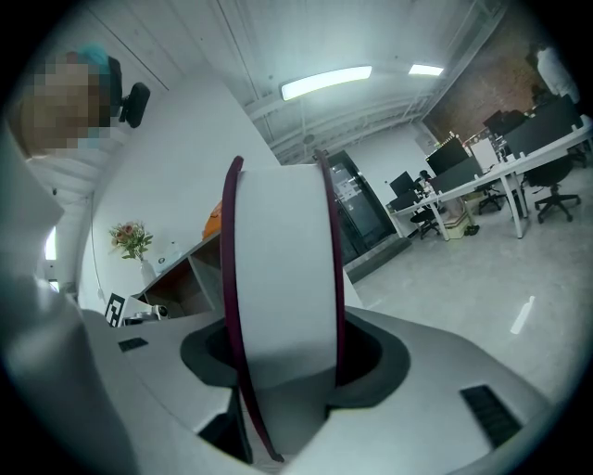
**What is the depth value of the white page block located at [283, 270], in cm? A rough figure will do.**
Approximately 6 centimetres

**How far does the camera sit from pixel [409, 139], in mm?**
Approximately 2760 millimetres

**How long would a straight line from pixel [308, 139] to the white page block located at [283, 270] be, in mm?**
Approximately 2484 millimetres

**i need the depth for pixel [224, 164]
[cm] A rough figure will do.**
Approximately 47 centimetres

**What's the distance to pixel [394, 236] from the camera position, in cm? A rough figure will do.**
Approximately 285 centimetres

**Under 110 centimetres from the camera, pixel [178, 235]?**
Yes

